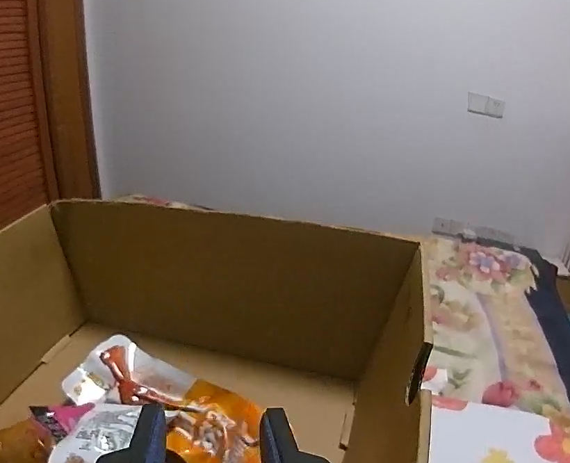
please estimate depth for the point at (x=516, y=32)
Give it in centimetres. The camera is 156.1 centimetres from the point at (x=516, y=32).
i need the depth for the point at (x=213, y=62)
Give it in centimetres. I'd estimate 192.7 centimetres.
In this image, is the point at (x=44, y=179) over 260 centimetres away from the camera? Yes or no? no
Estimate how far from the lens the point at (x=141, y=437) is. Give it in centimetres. Approximately 9.1 centimetres.
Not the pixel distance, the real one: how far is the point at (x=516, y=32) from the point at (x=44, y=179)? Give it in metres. approx 1.956 metres
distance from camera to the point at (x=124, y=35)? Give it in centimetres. Around 194.3 centimetres.
